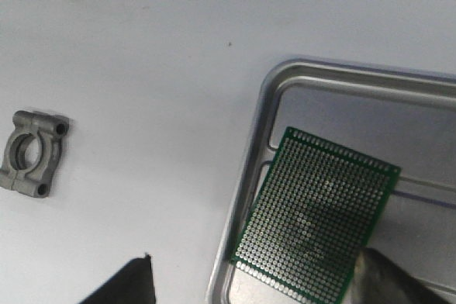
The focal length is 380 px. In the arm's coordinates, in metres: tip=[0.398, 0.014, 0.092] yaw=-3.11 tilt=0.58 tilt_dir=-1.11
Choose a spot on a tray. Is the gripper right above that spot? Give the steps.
Tray: pixel (430, 126)
Going straight down, the gripper lands at: (298, 263)
Gap right in the picture ≈ 0.067 m
Gap up in the picture ≈ 0.065 m
Picture right, in the arm's axes = (cos(yaw), sin(yaw)) = (cos(-3.11), sin(-3.11)) = (-1.000, -0.032)
Picture up, in the arm's axes = (-sin(yaw), cos(yaw)) = (0.032, -1.000)
Move = gap right × picture right + gap up × picture up = 0.067 × (-1.000, -0.032) + 0.065 × (0.032, -1.000) = (-0.065, -0.067) m
Target = tip + move = (0.398, 0.014) + (-0.065, -0.067) = (0.333, -0.053) m
Distance to move = √((-0.065)² + (-0.067)²) = 0.093 m
Lined up (within 0.02 m)? 0.093 ≥ 0.02, so no
